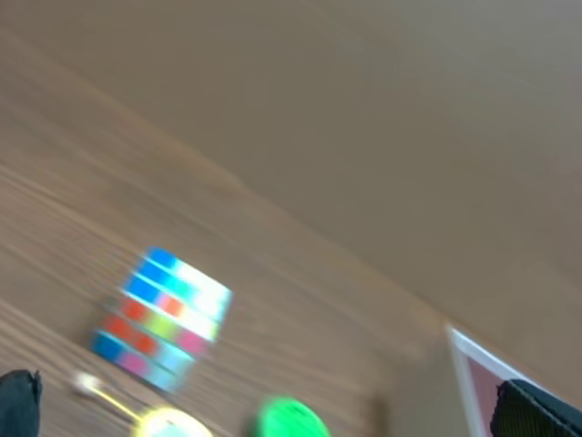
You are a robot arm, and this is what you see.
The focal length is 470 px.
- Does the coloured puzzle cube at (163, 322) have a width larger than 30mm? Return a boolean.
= True
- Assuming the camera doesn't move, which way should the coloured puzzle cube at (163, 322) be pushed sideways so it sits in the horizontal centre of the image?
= right
